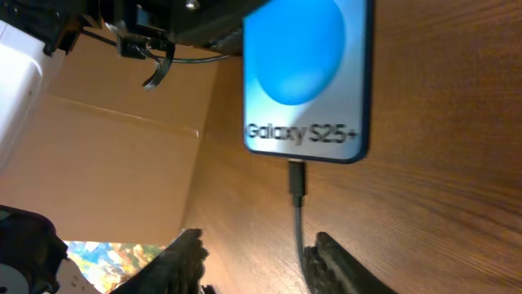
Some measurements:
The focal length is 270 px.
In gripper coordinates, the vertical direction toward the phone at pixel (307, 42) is up.
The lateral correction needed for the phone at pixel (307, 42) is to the right.
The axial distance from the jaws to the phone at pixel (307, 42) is 2.6 inches.
